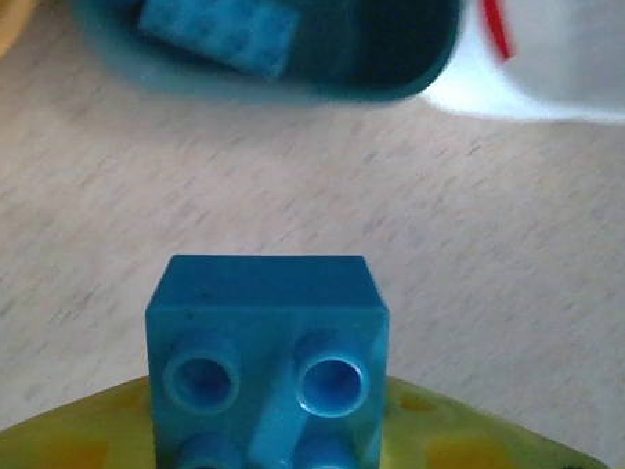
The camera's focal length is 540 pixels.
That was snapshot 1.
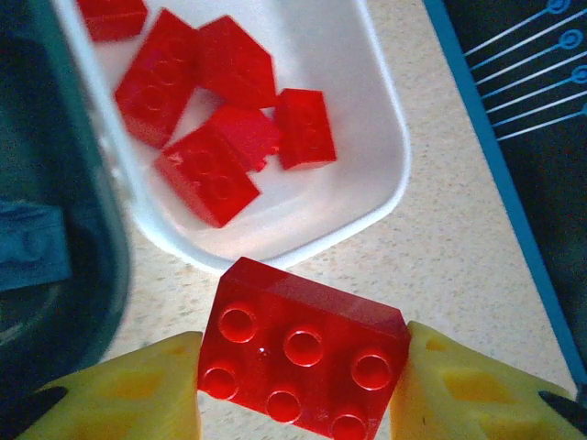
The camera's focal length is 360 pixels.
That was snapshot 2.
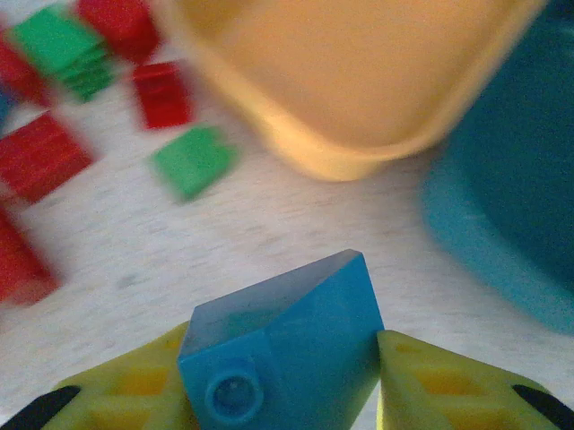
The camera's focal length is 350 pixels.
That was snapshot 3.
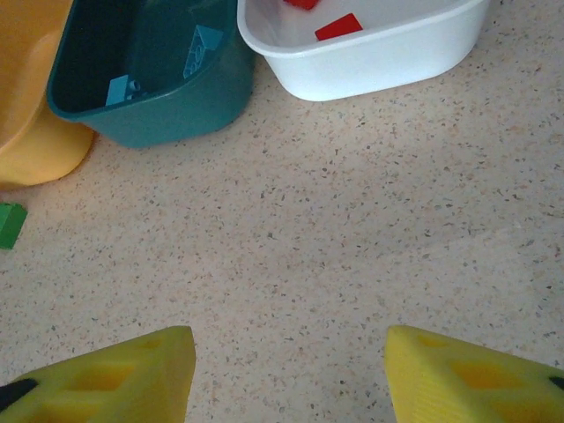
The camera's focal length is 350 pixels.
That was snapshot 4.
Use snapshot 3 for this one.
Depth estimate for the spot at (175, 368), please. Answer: 6.9cm.
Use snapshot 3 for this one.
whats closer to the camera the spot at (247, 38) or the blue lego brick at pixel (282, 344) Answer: The blue lego brick at pixel (282, 344).
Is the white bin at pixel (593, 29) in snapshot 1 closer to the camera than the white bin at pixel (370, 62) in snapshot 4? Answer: No.
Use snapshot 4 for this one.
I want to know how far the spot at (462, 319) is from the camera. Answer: 18.1cm.
